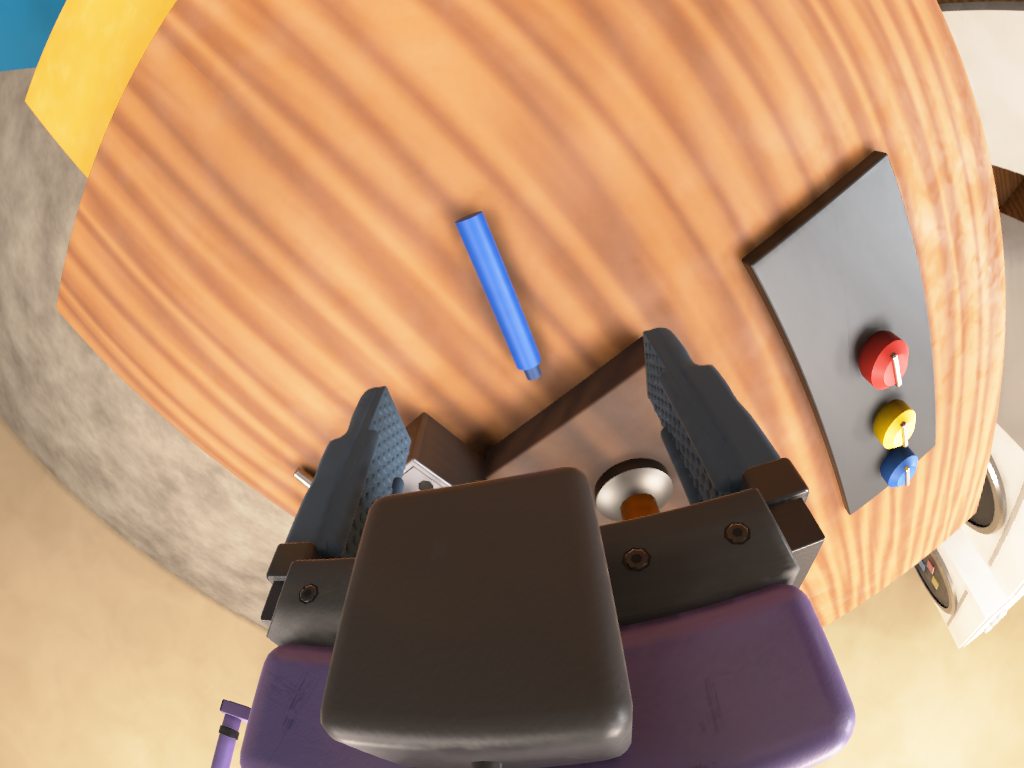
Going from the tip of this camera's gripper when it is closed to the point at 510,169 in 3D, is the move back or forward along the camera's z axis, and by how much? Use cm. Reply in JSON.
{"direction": "forward", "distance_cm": 5.1}

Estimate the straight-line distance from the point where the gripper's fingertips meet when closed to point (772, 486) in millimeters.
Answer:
99

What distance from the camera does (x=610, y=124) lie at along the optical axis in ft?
0.642

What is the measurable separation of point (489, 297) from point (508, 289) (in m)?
0.012

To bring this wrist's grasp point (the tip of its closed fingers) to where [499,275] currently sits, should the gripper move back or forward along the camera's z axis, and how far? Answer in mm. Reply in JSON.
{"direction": "forward", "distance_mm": 69}

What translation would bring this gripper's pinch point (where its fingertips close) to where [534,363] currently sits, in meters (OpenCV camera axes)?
(0.011, -0.014, 0.099)

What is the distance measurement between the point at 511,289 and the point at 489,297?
0.013 metres

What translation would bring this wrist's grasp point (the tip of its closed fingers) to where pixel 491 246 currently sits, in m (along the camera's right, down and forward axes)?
(-0.013, -0.075, 0.062)

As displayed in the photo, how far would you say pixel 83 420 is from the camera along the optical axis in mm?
1329

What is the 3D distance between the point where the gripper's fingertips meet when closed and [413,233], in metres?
0.125

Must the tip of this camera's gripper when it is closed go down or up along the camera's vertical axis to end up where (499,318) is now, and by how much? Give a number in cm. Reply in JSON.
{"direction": "up", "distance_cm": 3.9}

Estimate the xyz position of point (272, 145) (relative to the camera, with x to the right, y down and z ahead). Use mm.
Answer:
(-137, -137, 193)

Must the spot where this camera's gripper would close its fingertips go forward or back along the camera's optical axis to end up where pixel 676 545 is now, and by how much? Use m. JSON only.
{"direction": "back", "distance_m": 0.095}

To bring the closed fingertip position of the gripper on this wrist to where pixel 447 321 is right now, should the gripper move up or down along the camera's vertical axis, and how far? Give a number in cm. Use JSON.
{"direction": "up", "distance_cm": 4.0}

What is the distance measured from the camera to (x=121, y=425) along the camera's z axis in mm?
1340

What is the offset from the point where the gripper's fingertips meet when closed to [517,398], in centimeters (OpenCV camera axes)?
(0.1, 0.8, 13.0)

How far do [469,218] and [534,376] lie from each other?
0.341 feet

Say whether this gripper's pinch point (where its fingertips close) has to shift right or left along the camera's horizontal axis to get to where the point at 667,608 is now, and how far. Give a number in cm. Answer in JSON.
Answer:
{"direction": "right", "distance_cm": 2.0}

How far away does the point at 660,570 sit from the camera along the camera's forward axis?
6.1 centimetres

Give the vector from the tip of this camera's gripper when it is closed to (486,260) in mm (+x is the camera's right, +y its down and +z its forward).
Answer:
(-16, -68, 63)
